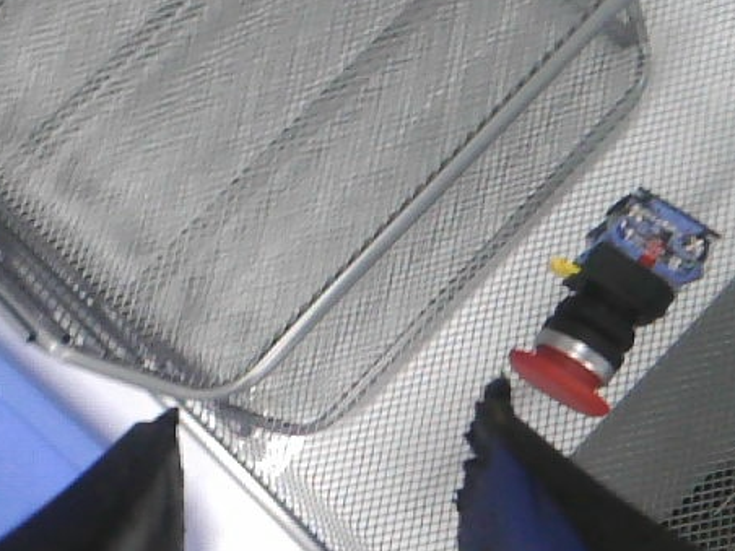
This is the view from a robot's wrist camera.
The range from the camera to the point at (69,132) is three hundred seventy-one millimetres.
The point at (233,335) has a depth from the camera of three hundred seventy-eight millimetres.
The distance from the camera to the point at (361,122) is three hundred ninety-six millimetres.
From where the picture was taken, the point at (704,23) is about four hundred thirteen millimetres away.
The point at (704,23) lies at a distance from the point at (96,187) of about three hundred eight millimetres.
